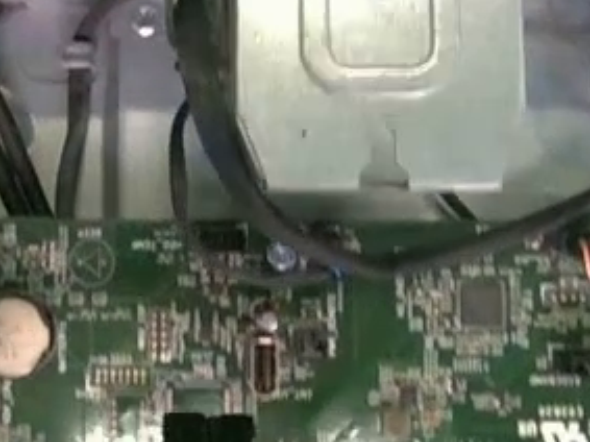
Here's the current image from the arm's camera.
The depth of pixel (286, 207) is 8.9 inches.
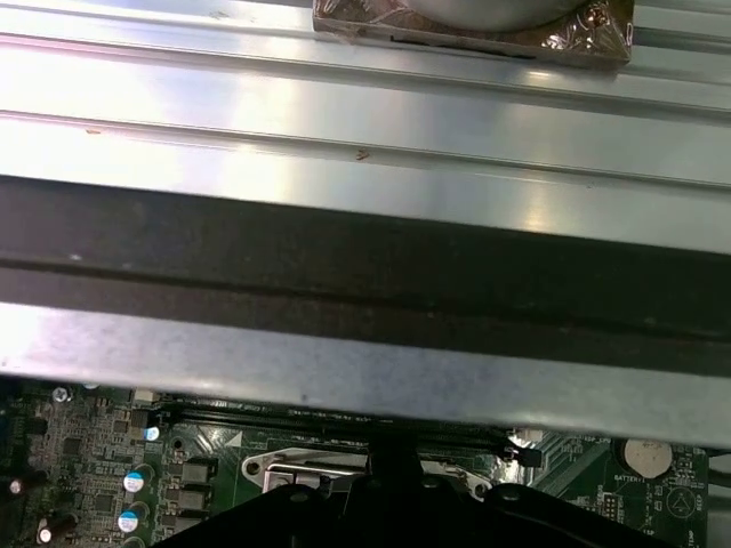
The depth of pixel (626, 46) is 8.8 inches.
